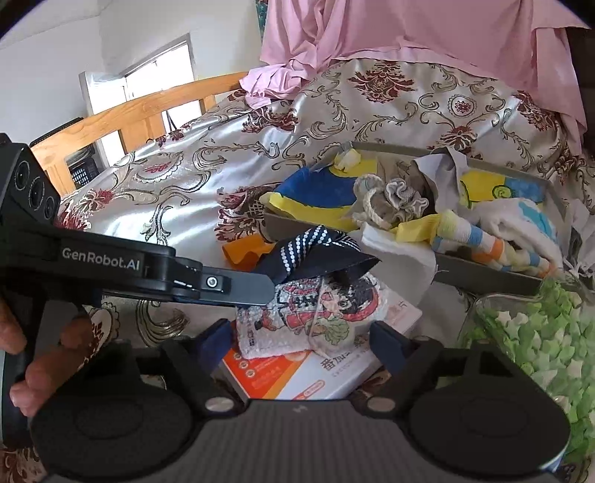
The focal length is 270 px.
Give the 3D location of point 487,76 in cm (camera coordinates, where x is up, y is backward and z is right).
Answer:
(45.1, -45.3, 46.2)

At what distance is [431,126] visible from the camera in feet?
1.425

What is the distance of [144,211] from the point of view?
0.273 m

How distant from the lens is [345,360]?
153 millimetres

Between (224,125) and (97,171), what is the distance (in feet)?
6.152

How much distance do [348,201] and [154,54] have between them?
185.2 cm

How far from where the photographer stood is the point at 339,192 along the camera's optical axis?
37.3 cm

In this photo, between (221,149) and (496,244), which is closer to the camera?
(496,244)

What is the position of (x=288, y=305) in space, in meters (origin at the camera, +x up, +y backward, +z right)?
(-0.029, -0.166, -0.008)

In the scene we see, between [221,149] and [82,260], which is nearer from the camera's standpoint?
[82,260]

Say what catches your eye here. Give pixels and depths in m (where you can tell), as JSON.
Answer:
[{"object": "cartoon-printed pouch", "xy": [321, 312], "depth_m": 0.163}, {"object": "grey tray", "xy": [483, 275], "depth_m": 0.182}, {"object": "wooden bed rail", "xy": [141, 108], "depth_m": 0.478}, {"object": "orange band", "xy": [242, 253]}, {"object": "orange-and-white book", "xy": [297, 378], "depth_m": 0.143}]

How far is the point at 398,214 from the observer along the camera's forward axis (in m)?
0.221

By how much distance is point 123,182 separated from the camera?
322 mm

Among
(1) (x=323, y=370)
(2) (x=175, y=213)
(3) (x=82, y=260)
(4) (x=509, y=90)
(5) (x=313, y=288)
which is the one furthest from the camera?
(4) (x=509, y=90)

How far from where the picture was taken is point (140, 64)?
1.329 m

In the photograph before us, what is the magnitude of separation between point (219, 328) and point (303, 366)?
0.057 metres

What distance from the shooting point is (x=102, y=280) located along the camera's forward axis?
0.270ft

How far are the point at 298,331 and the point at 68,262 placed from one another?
122 mm
